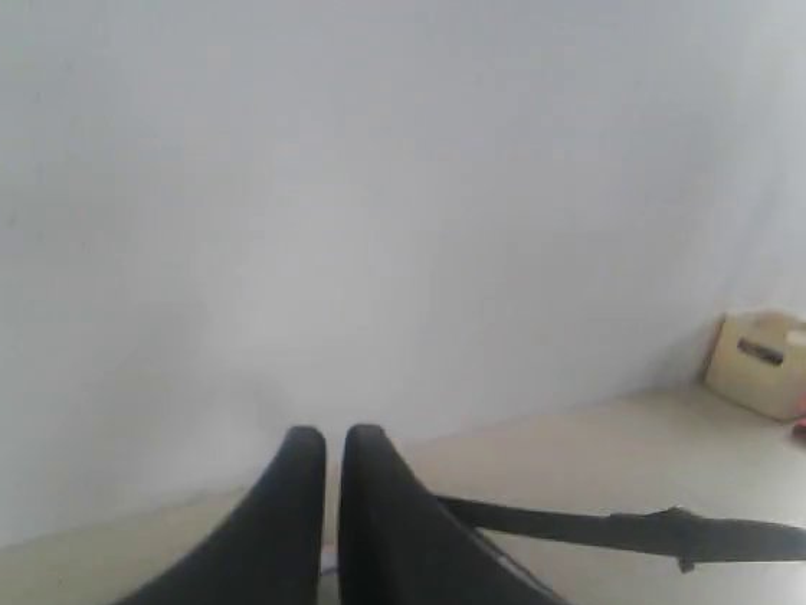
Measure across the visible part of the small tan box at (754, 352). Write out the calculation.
Actual size ≈ 14.5 cm
Edges: (754, 311), (754, 412)
Size in pixels = 412 − 311 = 101 px
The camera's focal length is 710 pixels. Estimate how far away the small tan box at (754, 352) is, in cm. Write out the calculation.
Distance = focal length × actual size / size in pixels = 710 × 14.5 / 101 = 101.9 cm
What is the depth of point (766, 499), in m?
0.789
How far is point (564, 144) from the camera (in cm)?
72.5
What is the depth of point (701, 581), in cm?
64.4
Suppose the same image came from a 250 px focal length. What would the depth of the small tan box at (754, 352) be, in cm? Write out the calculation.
Distance = focal length × actual size / size in pixels = 250 × 14.5 / 101 = 35.9 cm
